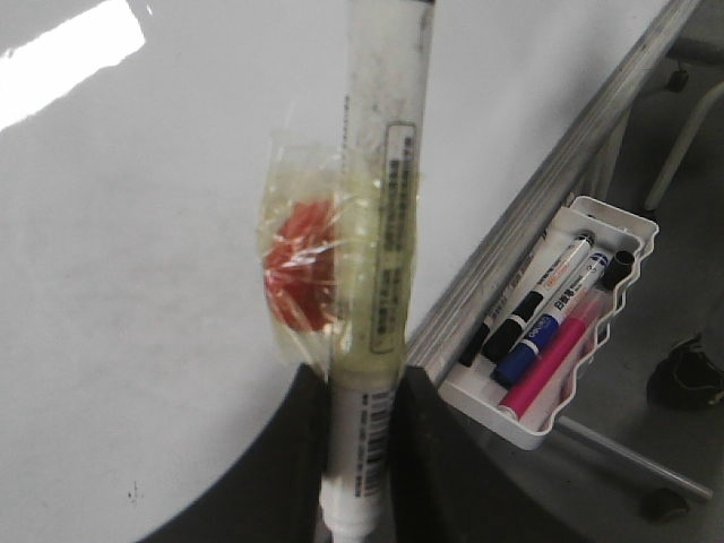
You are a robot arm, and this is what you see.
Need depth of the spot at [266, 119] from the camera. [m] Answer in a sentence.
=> The z-distance from the camera to the spot at [266, 119] is 0.201m.
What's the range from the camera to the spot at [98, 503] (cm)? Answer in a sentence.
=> In camera coordinates, the spot at [98, 503] has a depth of 15.1cm.
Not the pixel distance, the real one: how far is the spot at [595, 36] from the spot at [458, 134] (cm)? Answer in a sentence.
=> The vector from the spot at [595, 36] to the spot at [458, 134] has a length of 13.3cm.
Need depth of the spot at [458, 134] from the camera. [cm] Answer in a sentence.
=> The distance from the camera to the spot at [458, 134] is 25.1cm.
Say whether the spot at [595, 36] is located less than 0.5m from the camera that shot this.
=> yes
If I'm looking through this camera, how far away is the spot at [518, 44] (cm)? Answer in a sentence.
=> In camera coordinates, the spot at [518, 44] has a depth of 28.2cm.
